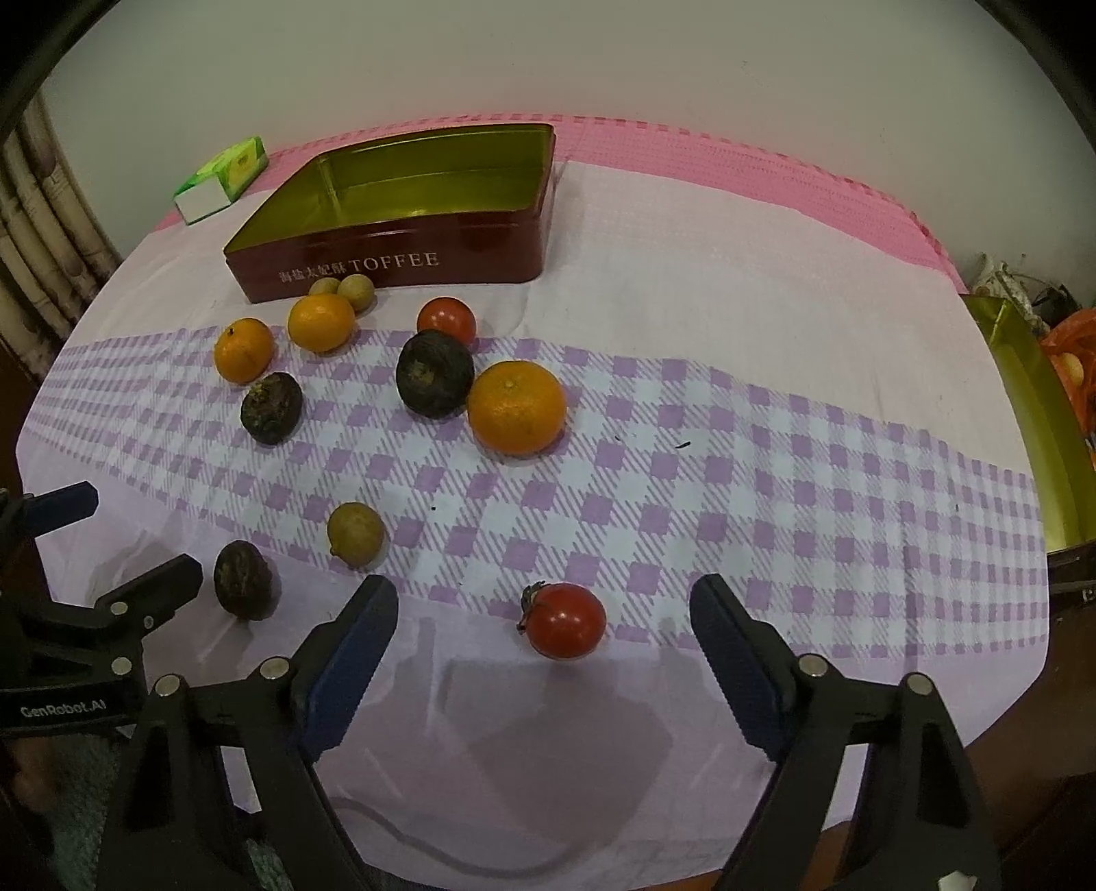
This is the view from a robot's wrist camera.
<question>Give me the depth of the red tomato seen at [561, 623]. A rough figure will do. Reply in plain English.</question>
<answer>The camera is 6 inches from the red tomato seen at [561, 623].</answer>
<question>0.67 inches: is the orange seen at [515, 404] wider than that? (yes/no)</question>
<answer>yes</answer>
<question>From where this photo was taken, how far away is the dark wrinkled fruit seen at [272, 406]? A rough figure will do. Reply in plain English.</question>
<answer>The dark wrinkled fruit seen at [272, 406] sits about 7 inches away.</answer>
